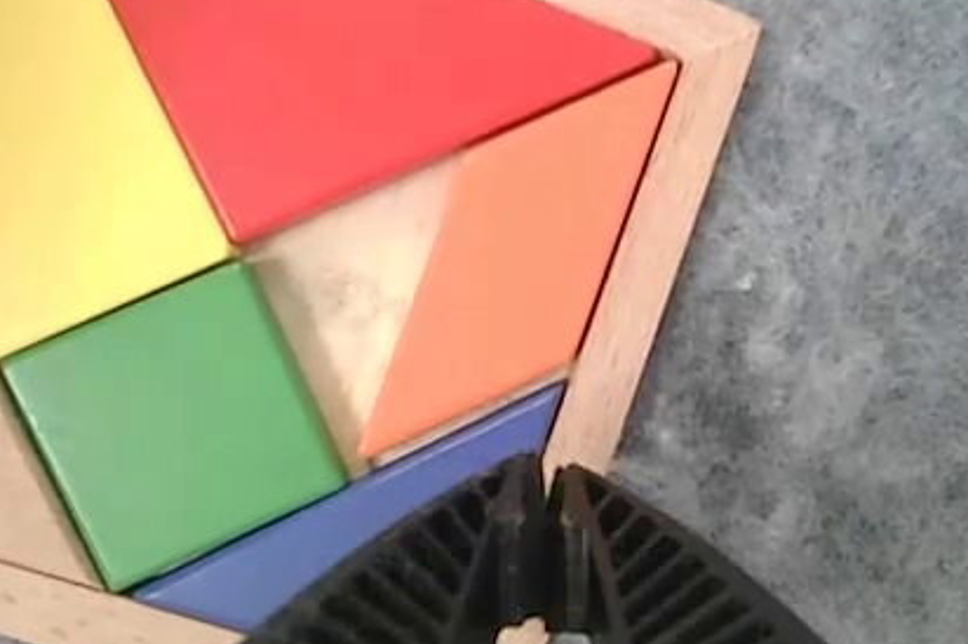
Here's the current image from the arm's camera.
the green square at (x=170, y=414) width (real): 1.4 inches
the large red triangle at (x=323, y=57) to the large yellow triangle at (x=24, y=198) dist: 1.8 inches
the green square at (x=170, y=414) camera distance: 5.9 inches
